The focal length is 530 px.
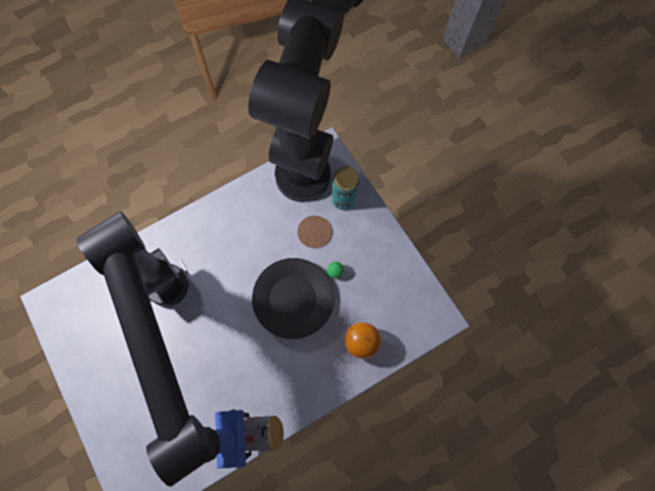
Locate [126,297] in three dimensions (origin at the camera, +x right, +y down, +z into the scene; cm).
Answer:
(-33.3, 8.6, 86.4)

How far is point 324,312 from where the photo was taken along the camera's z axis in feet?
4.14

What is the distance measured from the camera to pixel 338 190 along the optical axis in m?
1.24

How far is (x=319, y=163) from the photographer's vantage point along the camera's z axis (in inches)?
46.67

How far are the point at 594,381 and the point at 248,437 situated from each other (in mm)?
1497

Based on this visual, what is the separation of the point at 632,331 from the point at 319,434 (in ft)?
4.04

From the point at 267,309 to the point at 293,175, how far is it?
1.076ft

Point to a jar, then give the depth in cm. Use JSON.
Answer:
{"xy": [345, 187], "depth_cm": 122.1}

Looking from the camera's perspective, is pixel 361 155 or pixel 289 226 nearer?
pixel 289 226

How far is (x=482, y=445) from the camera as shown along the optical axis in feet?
6.37

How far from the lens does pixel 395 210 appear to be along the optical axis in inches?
86.76

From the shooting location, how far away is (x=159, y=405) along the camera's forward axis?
849mm

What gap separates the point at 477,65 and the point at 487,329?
1171mm

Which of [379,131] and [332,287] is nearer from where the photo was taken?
[332,287]

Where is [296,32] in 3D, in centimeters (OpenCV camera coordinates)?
(-6.5, -44.2, 110.3)

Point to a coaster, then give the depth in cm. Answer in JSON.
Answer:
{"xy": [314, 231], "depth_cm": 133.1}

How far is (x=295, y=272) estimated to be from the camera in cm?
129.6

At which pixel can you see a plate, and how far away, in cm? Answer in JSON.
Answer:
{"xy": [293, 298], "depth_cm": 128.0}

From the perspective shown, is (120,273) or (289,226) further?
(289,226)

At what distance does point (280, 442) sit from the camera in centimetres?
106.4
